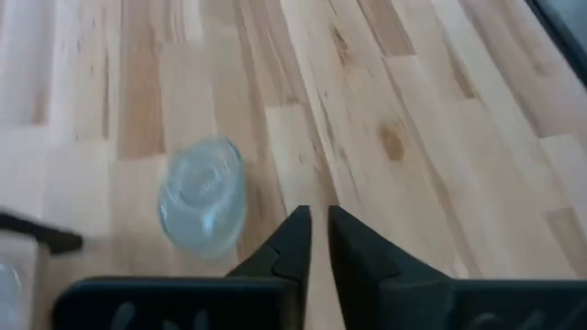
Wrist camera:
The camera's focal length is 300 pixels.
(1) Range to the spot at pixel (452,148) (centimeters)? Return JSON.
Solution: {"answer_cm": 28.1}
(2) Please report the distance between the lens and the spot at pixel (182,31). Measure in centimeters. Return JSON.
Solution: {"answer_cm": 29.5}
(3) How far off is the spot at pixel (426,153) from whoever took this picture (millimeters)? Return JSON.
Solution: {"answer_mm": 275}
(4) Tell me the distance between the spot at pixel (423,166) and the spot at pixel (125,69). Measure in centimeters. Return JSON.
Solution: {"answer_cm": 28.7}
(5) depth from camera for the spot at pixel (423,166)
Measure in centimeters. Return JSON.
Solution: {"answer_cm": 27.0}
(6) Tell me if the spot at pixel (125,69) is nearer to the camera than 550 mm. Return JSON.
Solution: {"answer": true}
